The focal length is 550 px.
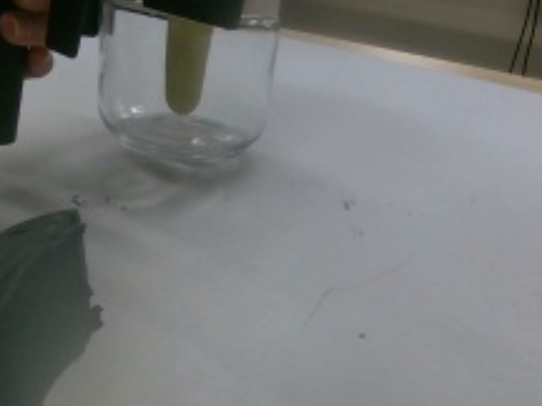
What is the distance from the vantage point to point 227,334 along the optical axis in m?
0.191

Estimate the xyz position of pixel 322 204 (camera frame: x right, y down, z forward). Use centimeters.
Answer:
(2.5, 0.0, 26.5)

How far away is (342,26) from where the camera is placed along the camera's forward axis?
1638 millimetres

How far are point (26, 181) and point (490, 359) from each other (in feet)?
0.765

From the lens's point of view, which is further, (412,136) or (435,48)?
(435,48)

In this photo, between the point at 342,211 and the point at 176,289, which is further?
the point at 342,211

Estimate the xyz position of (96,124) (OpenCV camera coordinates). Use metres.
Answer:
(-0.110, -0.050, 0.347)

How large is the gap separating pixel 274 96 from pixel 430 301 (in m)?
0.222

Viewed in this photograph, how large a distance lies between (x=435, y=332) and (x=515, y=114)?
22.7 cm

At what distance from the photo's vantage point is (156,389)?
172 mm

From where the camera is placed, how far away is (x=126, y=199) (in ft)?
0.882

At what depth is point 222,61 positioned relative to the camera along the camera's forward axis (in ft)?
0.797

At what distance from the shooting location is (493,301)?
0.669 ft

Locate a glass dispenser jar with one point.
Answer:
[186, 83]

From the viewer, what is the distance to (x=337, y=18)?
1638mm

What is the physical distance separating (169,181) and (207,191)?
0.89 inches

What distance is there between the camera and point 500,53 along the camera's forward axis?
1423mm

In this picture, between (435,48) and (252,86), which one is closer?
(252,86)
